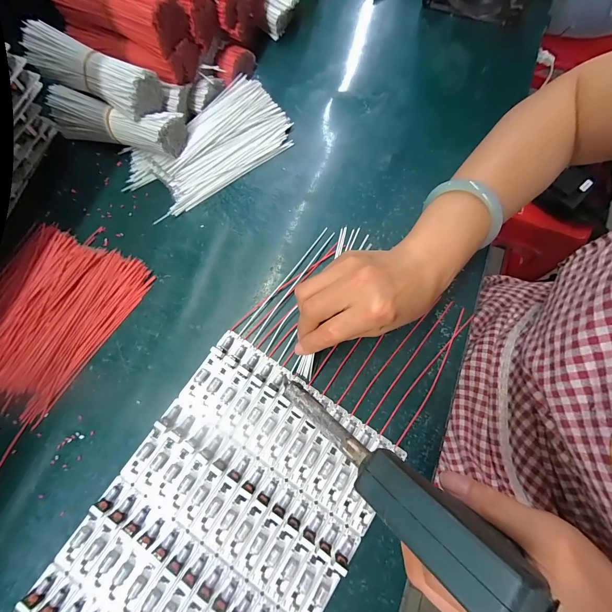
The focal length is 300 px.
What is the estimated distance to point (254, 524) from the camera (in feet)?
0.803

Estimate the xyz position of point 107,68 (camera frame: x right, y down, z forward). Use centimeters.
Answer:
(-19.2, -23.0, 29.4)

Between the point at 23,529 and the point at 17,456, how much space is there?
0.186ft

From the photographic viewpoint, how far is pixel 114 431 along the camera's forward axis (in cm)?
26.6

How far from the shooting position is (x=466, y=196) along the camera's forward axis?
0.256 metres

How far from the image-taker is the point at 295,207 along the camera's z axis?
12.82 inches

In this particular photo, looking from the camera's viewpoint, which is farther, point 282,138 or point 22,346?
point 282,138

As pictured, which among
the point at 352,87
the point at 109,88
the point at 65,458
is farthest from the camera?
the point at 352,87

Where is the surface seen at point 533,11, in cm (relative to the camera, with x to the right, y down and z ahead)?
(27.5, -35.6, 36.8)

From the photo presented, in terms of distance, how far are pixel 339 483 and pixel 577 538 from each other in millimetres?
150

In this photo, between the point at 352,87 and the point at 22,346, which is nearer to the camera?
the point at 22,346

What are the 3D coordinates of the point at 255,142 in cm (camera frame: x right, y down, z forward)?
(-5.7, -18.3, 33.9)

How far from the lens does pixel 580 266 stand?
242 millimetres

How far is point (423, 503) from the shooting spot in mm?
147

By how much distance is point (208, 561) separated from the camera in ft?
0.780

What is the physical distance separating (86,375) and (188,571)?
184 millimetres

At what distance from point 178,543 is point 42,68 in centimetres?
47.9

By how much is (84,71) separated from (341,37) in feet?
0.963

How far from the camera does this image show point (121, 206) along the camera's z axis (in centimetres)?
32.7

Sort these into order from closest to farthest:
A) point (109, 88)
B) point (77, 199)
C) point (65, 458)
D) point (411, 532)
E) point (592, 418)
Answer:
point (411, 532) < point (592, 418) < point (65, 458) < point (109, 88) < point (77, 199)

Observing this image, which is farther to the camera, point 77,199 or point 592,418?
point 77,199

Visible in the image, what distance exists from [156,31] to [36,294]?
264 millimetres

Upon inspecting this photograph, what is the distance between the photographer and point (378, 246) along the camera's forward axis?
31.2cm
